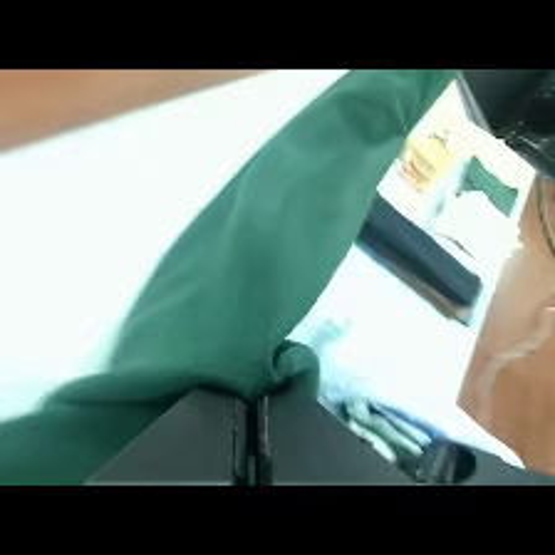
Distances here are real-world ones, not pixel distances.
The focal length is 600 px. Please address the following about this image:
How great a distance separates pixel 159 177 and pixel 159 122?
0.174 meters

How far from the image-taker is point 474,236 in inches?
61.60

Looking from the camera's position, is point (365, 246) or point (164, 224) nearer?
point (164, 224)

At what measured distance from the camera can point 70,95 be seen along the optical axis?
1103mm

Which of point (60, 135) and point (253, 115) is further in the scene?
point (253, 115)

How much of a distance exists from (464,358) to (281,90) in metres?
0.846

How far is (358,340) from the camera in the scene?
1.061 m

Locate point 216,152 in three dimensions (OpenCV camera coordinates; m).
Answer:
(-0.086, -0.278, 1.225)

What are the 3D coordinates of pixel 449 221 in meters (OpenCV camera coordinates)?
(0.498, -0.171, 1.551)

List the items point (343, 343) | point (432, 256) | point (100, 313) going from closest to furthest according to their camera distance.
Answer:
point (100, 313), point (343, 343), point (432, 256)

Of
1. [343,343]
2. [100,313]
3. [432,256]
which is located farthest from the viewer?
[432,256]

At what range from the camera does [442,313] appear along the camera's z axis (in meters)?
1.263

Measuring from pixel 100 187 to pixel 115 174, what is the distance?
49mm

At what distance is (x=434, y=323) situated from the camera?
1221 millimetres

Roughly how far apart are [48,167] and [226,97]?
58.0cm

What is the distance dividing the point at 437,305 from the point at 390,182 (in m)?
0.415

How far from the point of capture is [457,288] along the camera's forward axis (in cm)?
130.1

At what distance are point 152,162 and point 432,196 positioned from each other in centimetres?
83.9

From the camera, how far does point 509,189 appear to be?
1880 millimetres

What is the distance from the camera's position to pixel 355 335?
1.065 meters

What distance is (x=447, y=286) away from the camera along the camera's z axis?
4.233ft

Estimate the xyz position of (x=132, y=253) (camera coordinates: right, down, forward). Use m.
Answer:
(-0.195, -0.051, 0.921)
